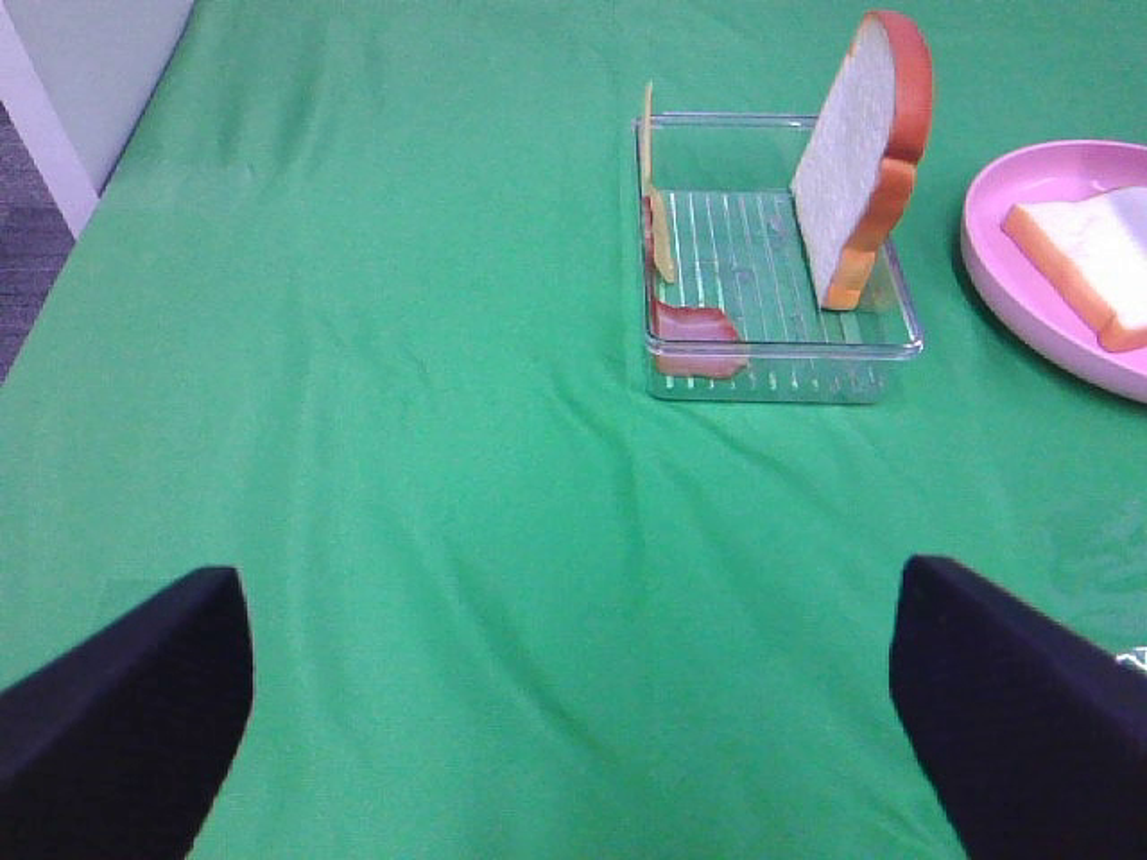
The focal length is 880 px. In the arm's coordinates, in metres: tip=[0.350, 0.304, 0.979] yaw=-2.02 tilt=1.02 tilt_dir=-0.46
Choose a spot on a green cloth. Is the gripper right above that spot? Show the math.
Green cloth: at (570, 617)
Where the gripper would land: below the picture
Offset right in the picture ≈ 0.010 m
Offset up in the picture ≈ 0.108 m
Picture right, in the arm's axes = (cos(yaw), sin(yaw)) = (cos(-2.02), sin(-2.02)) = (-0.434, -0.901)
Picture up, in the arm's axes = (-sin(yaw), cos(yaw)) = (0.901, -0.434)
Move = offset right × picture right + offset up × picture up = 0.010 × (-0.434, -0.901) + 0.108 × (0.901, -0.434) = (0.093, -0.056) m
Goal = tip + move = (0.350, 0.304) + (0.093, -0.056) = (0.443, 0.248) m
Distance to move = √(0.093² + (-0.056)²) = 0.109 m
Lined up (within 0.02 m)? 0.109 ≥ 0.02, so no
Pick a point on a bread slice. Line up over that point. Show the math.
Bread slice: at (853, 178)
Where the gripper would land: below the picture
Offset right in the picture ≈ 0.155 m
Offset up in the picture ≈ 0.322 m
Picture right, in the arm's axes = (cos(yaw), sin(yaw)) = (cos(-2.02), sin(-2.02)) = (-0.434, -0.901)
Picture up, in the arm's axes = (-sin(yaw), cos(yaw)) = (0.901, -0.434)
Move = offset right × picture right + offset up × picture up = 0.155 × (-0.434, -0.901) + 0.322 × (0.901, -0.434) = (0.223, -0.279) m
Goal = tip + move = (0.350, 0.304) + (0.223, -0.279) = (0.573, 0.025) m
Distance to move = √(0.223² + (-0.279)²) = 0.357 m
Lined up already (within 0.02 m)? 0.357 ≥ 0.02, so no
